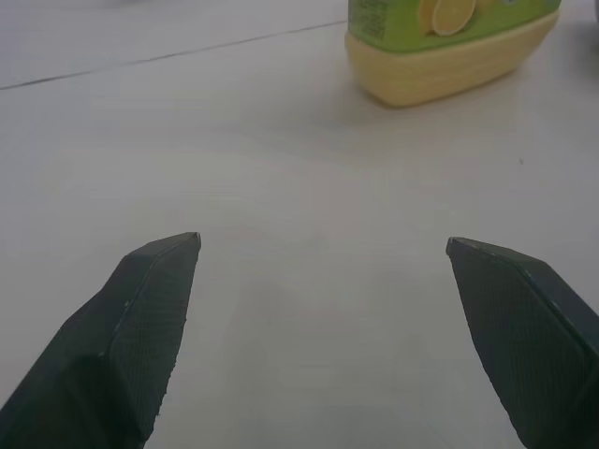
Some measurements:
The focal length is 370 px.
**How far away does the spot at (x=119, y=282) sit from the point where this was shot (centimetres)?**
~6.7 cm

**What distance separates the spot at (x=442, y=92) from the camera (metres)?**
~0.213 m

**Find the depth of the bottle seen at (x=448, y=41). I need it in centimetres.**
~19.0 cm

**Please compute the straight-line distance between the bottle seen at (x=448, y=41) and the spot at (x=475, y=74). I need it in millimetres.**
~33 mm

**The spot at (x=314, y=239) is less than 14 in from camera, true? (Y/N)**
Y

